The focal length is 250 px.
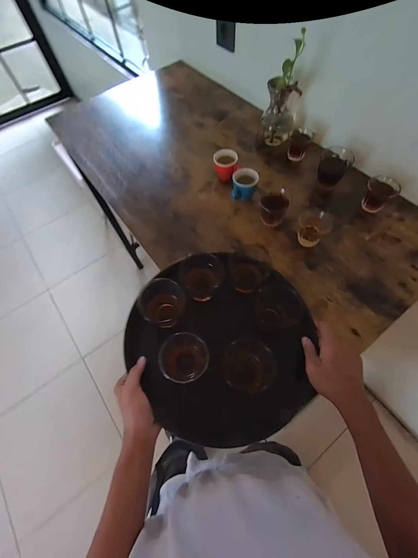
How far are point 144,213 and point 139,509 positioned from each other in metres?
0.580

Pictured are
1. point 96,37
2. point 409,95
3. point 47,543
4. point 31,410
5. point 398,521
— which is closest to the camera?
point 398,521

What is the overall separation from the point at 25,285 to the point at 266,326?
82.28 inches

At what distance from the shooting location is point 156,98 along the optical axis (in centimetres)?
121.8

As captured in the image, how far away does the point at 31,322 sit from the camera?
1.704 m

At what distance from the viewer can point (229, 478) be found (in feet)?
1.213

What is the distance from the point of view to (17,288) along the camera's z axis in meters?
1.904

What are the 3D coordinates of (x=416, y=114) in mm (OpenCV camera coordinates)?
(444, -351, 539)

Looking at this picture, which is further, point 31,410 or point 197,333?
point 31,410

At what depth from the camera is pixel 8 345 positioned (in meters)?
1.647

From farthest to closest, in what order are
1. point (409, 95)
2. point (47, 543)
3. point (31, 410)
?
point (31, 410)
point (47, 543)
point (409, 95)

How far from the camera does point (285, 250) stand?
580mm

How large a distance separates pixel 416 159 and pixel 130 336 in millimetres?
787

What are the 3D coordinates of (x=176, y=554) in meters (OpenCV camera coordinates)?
(-0.031, 0.265, 0.243)

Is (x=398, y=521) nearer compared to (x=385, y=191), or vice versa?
(x=398, y=521)

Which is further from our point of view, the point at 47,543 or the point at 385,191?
the point at 47,543

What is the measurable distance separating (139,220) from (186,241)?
138 mm

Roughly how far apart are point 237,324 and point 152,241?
285 mm

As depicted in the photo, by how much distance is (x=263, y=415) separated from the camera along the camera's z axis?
1.379ft

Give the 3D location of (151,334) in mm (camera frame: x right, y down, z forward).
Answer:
(-105, 101, 460)

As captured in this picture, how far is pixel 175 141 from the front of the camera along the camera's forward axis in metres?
0.797

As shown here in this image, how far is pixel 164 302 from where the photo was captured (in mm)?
479

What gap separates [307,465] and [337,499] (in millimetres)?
131
